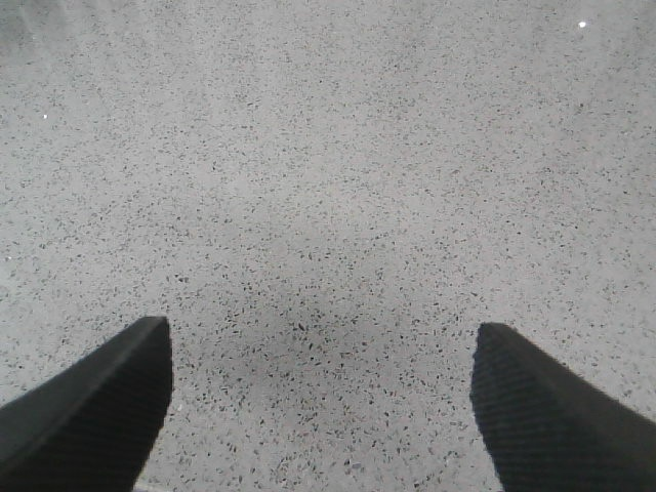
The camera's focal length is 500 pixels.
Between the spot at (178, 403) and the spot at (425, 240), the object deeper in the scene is the spot at (425, 240).
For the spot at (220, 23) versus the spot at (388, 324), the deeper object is the spot at (220, 23).
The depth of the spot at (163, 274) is 33.2 cm.
